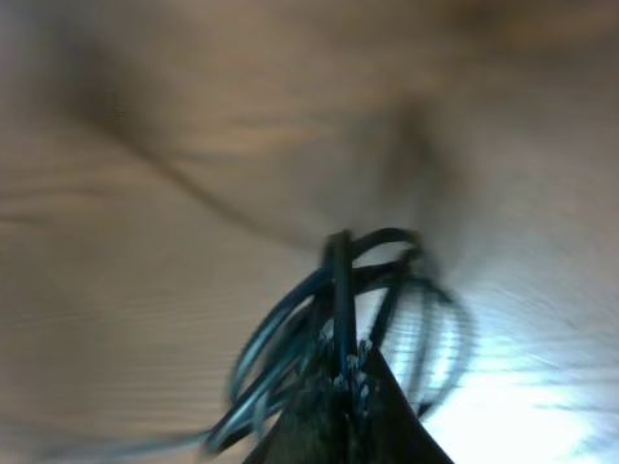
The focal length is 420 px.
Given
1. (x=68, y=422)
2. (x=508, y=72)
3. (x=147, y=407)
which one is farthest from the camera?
(x=68, y=422)

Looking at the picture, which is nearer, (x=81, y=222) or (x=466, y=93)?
(x=466, y=93)

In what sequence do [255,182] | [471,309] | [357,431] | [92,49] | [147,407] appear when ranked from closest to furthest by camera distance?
[357,431]
[471,309]
[255,182]
[92,49]
[147,407]

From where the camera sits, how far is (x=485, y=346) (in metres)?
0.223

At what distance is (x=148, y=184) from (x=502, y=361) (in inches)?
9.88

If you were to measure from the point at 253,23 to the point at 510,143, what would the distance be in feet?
0.537

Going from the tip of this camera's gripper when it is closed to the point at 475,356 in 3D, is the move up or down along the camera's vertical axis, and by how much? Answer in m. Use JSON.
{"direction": "down", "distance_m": 0.035}

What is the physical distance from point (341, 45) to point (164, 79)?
0.404 ft

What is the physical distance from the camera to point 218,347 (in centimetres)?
29.2

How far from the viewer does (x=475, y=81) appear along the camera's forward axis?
0.683 feet

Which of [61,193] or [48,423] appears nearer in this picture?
[61,193]

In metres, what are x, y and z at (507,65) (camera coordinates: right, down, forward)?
(0.099, -0.084, 0.201)

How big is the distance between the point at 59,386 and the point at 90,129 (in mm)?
214

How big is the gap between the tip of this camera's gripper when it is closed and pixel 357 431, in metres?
0.032

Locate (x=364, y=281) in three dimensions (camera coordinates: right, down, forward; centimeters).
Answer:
(3.2, 2.9, 24.2)

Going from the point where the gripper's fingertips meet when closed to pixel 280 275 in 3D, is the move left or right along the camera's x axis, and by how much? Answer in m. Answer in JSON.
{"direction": "left", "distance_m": 0.024}

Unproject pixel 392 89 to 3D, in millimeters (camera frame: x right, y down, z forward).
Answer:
(46, -78, 225)

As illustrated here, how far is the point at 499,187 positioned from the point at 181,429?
27.8 cm

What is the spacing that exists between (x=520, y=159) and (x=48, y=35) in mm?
334

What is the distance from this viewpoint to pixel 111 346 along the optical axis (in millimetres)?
331

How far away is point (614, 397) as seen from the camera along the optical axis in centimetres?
20.1

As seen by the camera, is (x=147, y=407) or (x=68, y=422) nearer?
(x=147, y=407)

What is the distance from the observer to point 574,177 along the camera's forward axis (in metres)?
0.196

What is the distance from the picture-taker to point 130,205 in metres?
0.306

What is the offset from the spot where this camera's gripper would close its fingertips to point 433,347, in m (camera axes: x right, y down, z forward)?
(0.065, 0.031, 0.140)

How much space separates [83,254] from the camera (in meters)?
0.330

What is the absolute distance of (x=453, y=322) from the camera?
0.228 metres
